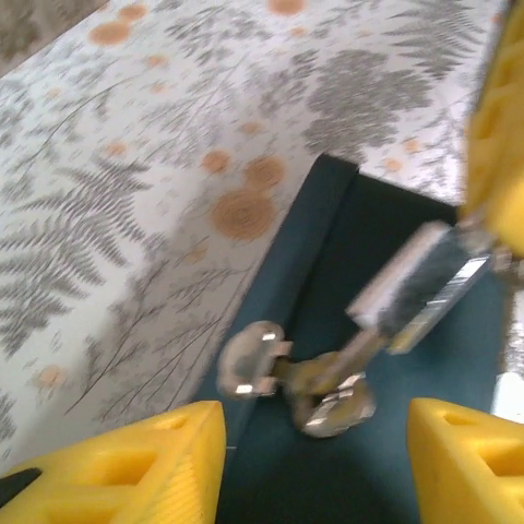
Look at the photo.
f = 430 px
To approach the hasp at <311, 374> from the side facing the padlock at <421, 286>, do I come in from the left or right, in the camera view?

right

Would panning the wrist camera slightly right bring the padlock at <421, 286> nearer the image centre?

yes

